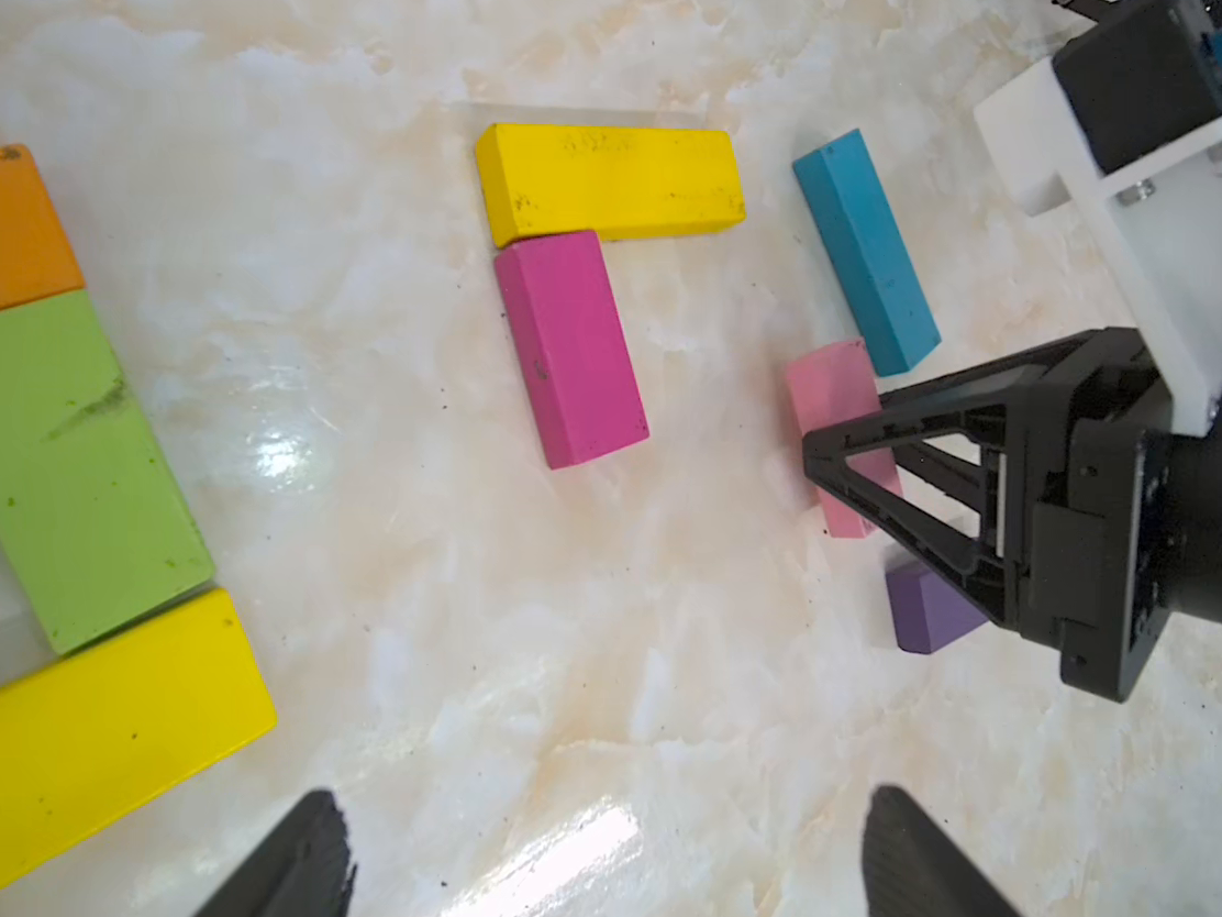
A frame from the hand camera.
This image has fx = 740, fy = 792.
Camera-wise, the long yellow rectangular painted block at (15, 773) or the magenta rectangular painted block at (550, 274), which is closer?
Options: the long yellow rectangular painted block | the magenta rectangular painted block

the long yellow rectangular painted block

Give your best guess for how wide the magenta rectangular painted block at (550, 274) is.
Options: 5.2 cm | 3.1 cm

3.1 cm

